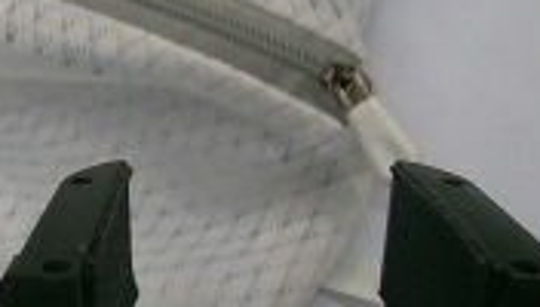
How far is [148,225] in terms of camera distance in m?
0.160

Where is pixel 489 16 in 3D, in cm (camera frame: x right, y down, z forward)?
(6.6, -4.1, 21.5)

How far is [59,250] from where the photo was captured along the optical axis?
0.245 ft

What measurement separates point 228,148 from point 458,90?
75 mm

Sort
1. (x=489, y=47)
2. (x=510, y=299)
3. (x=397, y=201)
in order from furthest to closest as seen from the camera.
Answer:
(x=489, y=47) > (x=397, y=201) > (x=510, y=299)

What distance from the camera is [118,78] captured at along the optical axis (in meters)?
0.143

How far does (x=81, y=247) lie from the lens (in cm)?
7.5

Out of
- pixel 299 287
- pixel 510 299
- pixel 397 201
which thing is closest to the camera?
pixel 510 299

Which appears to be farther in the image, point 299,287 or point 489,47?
point 489,47

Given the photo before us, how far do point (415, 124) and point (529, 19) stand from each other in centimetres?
5.5

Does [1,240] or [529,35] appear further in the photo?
[529,35]

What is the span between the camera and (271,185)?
16.1 cm

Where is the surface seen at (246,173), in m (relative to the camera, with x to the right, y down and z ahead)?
(-0.006, 0.005, 0.162)

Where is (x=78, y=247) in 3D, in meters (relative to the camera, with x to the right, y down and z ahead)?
(-0.022, 0.011, 0.075)

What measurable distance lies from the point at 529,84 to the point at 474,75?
1.5cm

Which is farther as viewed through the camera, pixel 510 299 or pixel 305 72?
pixel 305 72

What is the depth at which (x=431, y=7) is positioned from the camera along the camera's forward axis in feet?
0.707

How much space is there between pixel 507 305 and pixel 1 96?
14.4 cm

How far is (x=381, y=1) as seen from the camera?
0.216m

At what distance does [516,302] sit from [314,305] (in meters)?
0.090

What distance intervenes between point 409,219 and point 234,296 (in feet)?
0.197

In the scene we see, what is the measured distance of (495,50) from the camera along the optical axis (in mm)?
207

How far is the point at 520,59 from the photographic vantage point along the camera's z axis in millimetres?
205
